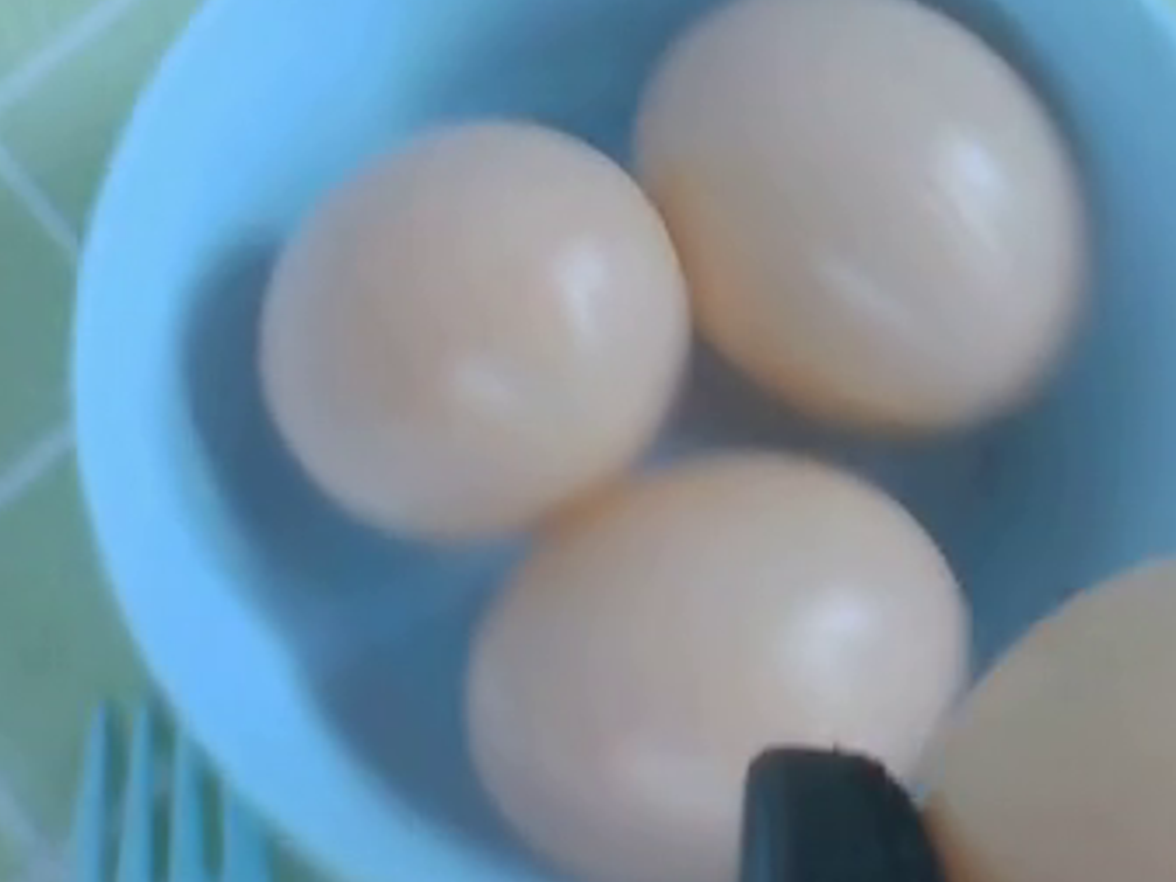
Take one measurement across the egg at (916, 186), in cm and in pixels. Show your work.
Real size: about 4.1 cm
Endpoints: (692, 276), (1056, 130)
Apparent size = sqrt((1056 - 692)^2 + (276 - 130)^2) = 392 px
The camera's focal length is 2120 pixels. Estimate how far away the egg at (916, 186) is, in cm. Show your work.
Depth = focal length * real size / apparent size = 2120 * 4.1 / 392 = 22.2 cm
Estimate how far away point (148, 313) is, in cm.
23.1
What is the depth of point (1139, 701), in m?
0.104
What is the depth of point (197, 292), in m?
0.238
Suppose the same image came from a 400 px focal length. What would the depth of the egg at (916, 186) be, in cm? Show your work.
Depth = focal length * real size / apparent size = 400 * 4.1 / 392 = 4.2 cm
